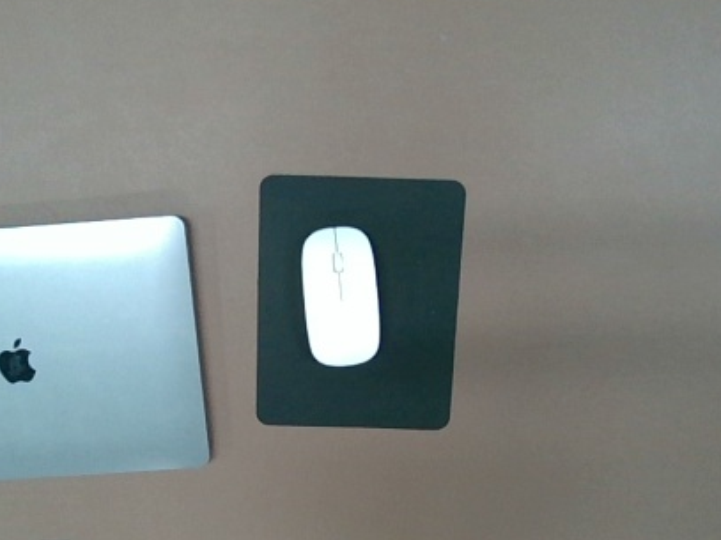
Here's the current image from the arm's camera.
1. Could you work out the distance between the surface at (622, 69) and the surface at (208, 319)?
38.5 cm
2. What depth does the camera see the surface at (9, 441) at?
55.2 cm
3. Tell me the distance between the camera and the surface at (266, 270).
55.7 cm
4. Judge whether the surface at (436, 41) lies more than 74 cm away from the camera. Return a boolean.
False
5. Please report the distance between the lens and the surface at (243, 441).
57.5 cm
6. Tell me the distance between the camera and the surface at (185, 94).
53.7 cm
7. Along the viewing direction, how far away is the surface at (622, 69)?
56.2 cm
